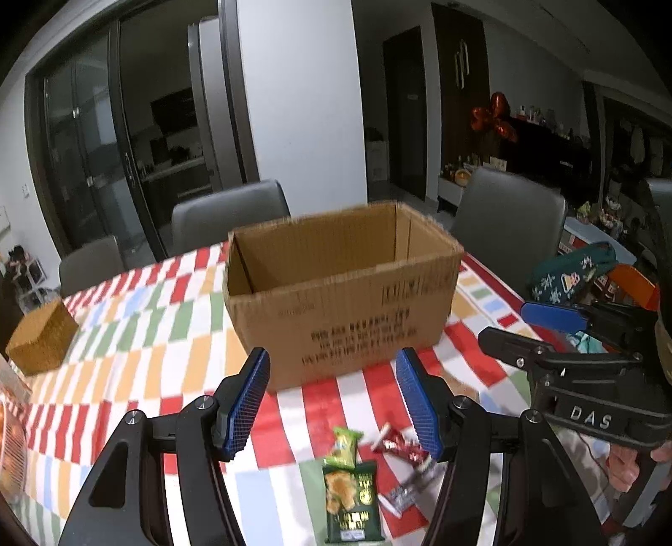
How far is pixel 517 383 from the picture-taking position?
24.8 cm

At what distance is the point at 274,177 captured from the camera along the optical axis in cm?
128.2

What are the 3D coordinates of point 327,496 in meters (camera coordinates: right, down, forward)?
(-0.007, 0.201, 0.170)

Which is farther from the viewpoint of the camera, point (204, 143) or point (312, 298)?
point (204, 143)

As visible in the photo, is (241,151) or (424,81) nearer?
(241,151)

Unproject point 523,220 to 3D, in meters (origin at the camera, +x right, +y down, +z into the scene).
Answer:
(0.551, -0.161, 0.607)

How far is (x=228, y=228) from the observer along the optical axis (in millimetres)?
714

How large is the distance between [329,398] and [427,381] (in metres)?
0.214

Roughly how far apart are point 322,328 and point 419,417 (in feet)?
0.519

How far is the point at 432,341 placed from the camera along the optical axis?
305mm

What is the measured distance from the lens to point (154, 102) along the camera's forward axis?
214.0cm

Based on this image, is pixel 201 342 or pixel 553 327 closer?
pixel 553 327

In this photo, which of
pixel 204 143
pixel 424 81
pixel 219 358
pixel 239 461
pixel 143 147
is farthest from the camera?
pixel 143 147

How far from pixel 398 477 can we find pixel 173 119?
378.1 centimetres

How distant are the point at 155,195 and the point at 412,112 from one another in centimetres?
332.1

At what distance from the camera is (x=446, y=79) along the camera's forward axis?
1761 mm

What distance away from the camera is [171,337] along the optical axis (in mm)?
364

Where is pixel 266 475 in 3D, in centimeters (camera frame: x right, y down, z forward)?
(-7.0, 20.3, 19.6)

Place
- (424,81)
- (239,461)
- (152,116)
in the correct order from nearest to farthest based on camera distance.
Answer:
(239,461), (424,81), (152,116)

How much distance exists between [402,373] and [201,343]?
0.347 m

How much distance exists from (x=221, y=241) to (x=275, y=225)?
0.476m

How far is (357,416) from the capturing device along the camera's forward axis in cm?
25.0

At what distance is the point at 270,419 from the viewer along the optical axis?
0.252 m
